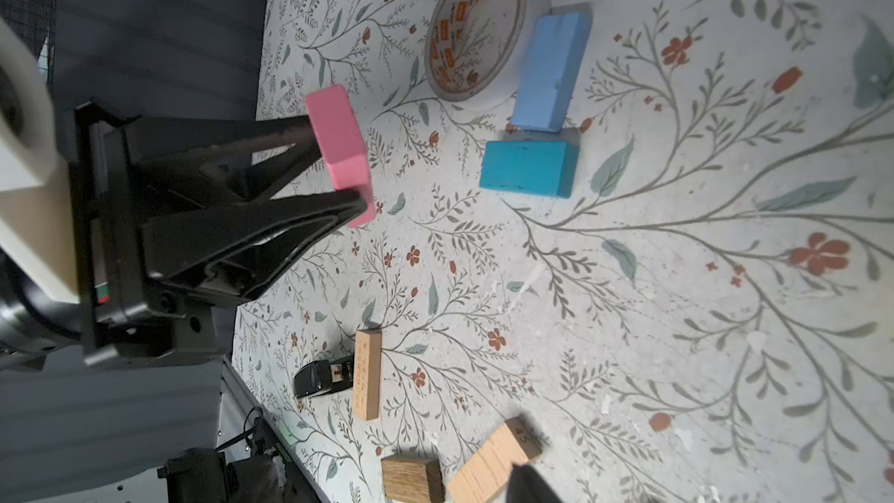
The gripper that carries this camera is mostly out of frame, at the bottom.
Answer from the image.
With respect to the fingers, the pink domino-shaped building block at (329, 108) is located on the left.
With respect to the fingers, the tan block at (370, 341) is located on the left.
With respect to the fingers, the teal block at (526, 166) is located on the right.
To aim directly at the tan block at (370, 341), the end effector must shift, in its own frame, down.
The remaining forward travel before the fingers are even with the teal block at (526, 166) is 18.4 cm.
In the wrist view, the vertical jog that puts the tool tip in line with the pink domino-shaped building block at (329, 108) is 6.8 cm up.
